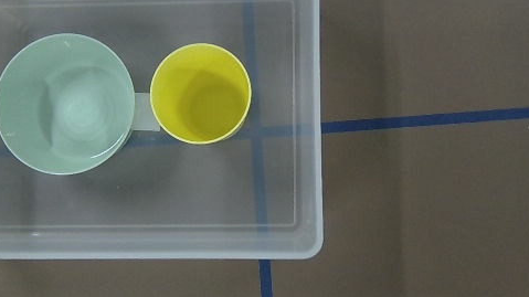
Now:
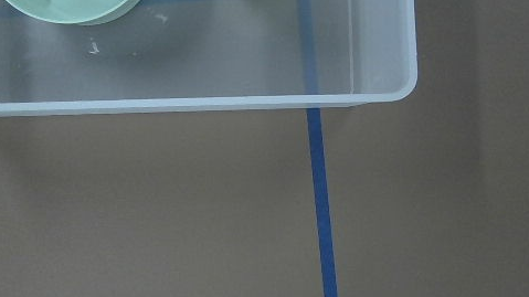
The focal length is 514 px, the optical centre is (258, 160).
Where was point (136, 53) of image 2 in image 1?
[120, 187]
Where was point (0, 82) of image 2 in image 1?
[11, 208]
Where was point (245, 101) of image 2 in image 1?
[190, 256]
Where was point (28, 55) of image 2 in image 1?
[34, 187]
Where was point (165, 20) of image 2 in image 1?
[143, 160]
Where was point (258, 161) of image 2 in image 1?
[217, 278]
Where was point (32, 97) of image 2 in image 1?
[36, 221]
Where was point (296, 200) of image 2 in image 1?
out of view
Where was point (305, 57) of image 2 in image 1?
[257, 193]
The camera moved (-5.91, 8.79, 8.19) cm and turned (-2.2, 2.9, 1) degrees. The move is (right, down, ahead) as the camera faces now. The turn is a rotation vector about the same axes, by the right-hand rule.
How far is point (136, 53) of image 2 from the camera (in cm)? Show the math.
Same point in image 1: (120, 187)
Lens distortion: small
With the camera's turn undone = (120, 187) rotated by (2.2, -2.9, -1) degrees = (92, 170)
Parallax in y = 170 − 53 = 117 px
Pixels from centre = 170 − 160 = 10 px
Depth = (focal length × move down − pixels from centre × move ahead) / parallax = (514 × 8.79 − 10 × 8.19) / 117 = (4518.06 − 81.9) / 117 = 4436.16 / 117 = 37.9 cm
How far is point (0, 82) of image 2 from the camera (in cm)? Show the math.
Same point in image 1: (11, 208)
Lens distortion: small
With the camera's turn undone = (11, 208) rotated by (2.2, -2.9, -1) degrees = (-20, 194)
Parallax in y = 194 − 82 = 112 px
Pixels from centre = 194 − 160 = 34 px
Depth = (focal length × move down − pixels from centre × move ahead) / parallax = (514 × 8.79 − 34 × 8.19) / 112 = (4518.06 − 278.46) / 112 = 4239.6 / 112 = 37.9 cm
